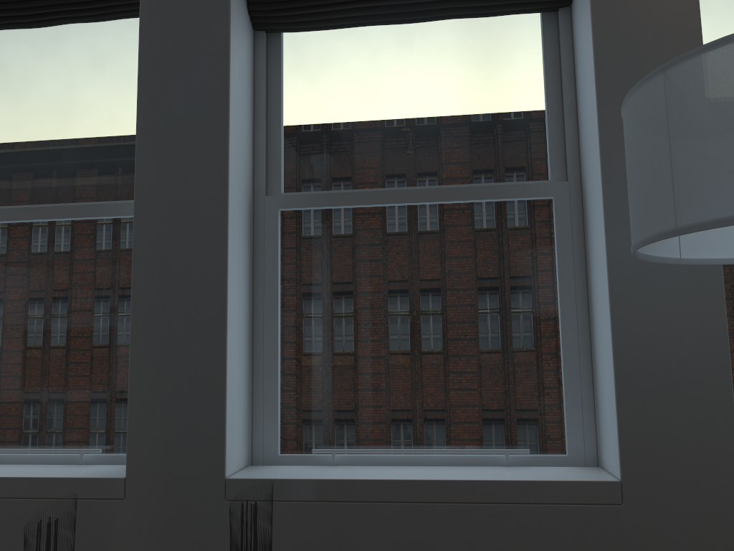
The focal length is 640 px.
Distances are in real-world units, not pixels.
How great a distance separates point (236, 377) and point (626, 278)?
5.06 ft

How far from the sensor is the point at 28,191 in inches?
120

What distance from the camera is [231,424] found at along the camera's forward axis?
2.48m

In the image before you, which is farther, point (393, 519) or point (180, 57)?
point (180, 57)

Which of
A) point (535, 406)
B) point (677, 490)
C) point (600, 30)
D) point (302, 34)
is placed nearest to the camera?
point (677, 490)

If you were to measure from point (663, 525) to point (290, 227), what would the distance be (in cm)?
185

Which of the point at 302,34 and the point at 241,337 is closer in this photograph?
the point at 241,337

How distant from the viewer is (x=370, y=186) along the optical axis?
285 cm

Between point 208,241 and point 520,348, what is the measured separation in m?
1.35

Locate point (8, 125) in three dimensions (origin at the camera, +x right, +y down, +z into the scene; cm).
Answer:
(-175, -73, 310)

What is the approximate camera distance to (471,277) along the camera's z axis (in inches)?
107

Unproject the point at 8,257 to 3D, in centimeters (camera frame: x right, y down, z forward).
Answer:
(-168, -9, 298)

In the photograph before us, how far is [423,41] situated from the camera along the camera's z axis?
9.52 feet

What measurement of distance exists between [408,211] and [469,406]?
87cm

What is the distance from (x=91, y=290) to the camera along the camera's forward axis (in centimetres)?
291

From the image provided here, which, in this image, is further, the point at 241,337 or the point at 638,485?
the point at 241,337

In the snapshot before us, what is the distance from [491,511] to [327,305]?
106 centimetres

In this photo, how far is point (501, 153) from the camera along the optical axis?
9.17ft

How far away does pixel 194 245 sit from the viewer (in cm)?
252

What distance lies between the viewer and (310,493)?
235 centimetres

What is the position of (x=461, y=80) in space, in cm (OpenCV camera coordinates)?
(43, -87, 286)

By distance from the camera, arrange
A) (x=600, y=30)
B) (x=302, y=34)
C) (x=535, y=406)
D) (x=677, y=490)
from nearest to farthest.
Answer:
(x=677, y=490)
(x=600, y=30)
(x=535, y=406)
(x=302, y=34)

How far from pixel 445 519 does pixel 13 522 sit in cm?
167
